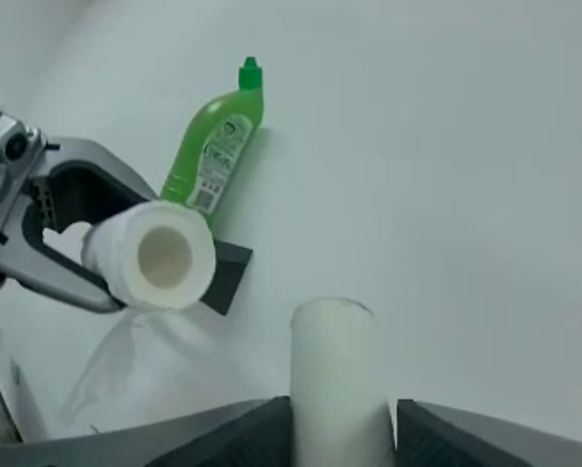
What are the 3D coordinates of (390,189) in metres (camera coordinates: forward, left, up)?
(0.291, -0.112, 0.052)

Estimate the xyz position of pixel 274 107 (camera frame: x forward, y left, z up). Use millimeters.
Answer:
(391, 27, 186)

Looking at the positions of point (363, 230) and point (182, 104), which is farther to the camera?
point (182, 104)

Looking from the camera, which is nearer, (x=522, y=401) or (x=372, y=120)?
(x=522, y=401)

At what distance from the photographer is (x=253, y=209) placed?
0.364m

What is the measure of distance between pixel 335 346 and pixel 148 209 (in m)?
0.133

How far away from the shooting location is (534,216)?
0.213 metres

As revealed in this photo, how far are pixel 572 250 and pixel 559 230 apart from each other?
0.99 inches

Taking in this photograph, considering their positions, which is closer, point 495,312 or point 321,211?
point 495,312

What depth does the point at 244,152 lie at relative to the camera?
0.370 m

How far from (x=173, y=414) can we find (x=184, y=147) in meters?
0.380

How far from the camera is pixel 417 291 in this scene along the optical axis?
253 millimetres

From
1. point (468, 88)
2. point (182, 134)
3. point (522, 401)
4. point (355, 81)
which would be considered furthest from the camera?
point (182, 134)

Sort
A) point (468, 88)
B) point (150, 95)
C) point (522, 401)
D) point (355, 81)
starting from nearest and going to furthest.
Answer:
point (522, 401)
point (468, 88)
point (355, 81)
point (150, 95)

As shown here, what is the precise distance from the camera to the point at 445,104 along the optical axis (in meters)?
0.284

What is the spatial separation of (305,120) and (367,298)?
0.823 ft

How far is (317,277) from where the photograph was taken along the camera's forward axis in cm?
30.5

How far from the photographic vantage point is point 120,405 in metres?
0.411

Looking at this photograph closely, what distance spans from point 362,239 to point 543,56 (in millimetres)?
366

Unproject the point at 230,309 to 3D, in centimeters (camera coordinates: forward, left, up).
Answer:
(34.6, 8.1, -9.8)

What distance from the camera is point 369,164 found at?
30.9 centimetres

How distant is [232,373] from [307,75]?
43.1 centimetres

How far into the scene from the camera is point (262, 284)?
334mm
